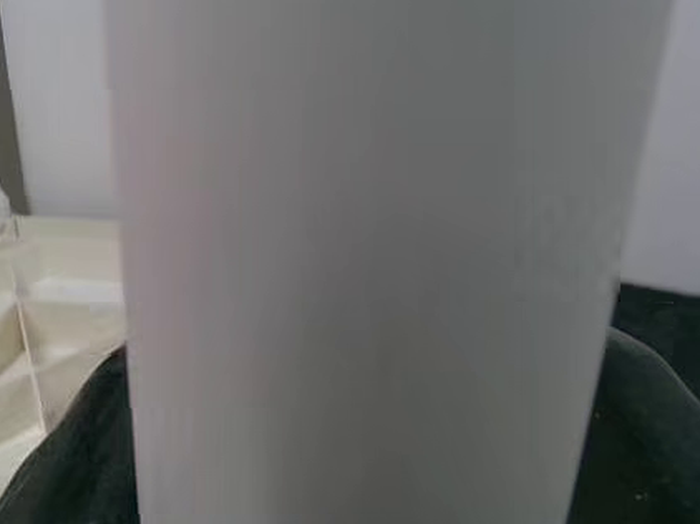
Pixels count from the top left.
pixel (x=17, y=335) depth (from camera) (cm): 39
pixel (x=48, y=30) range from camera (cm): 54
range to pixel (x=0, y=57) (cm): 54
3D distance between pixel (x=17, y=335) and pixel (x=48, y=30) (cm): 29
pixel (x=201, y=128) camera depth (cm): 5
line length pixel (x=10, y=58) to pixel (x=45, y=327) (cm): 28
depth separation pixel (x=45, y=327) to pixel (x=10, y=58) (cm): 15
pixel (x=40, y=309)–pixel (x=201, y=128) distance (cm): 40
